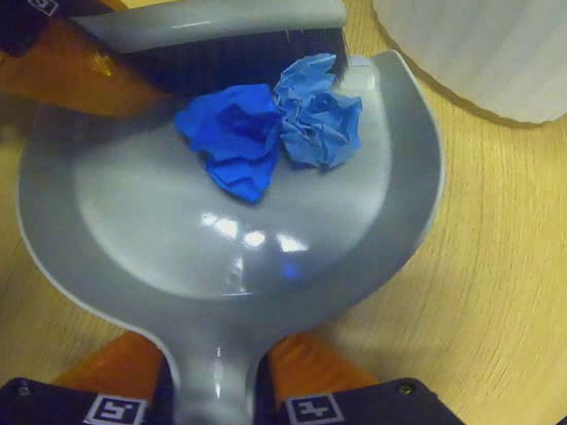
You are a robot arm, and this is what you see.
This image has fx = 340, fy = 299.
How much larger is the depth of the spot at pixel column 180, row 208 than that of the broom located at column 224, row 32, in m?
Approximately 0.037m.
the depth at the dark blue ball located at column 235, row 137, in m?
Approximately 0.152m.
How far from the camera would you say the spot at pixel column 210, row 349 is, in m?
Approximately 0.114m.
closer one? the spot at pixel column 0, row 340 / the spot at pixel column 252, row 355
The spot at pixel column 252, row 355.
how far away is the light blue ball located at column 322, row 114 from the camera in this shot
Answer in m.
Approximately 0.158m.
What's the depth of the spot at pixel column 321, row 94 in this frame, in m?
Approximately 0.159m.
Please estimate how far the dark blue ball located at column 235, row 137 lies from the light blue ball located at column 322, row 114. Answer in m.
Approximately 0.046m.
Pick the nearer of the spot at pixel column 257, row 149 and the spot at pixel column 100, row 298.
The spot at pixel column 100, row 298.
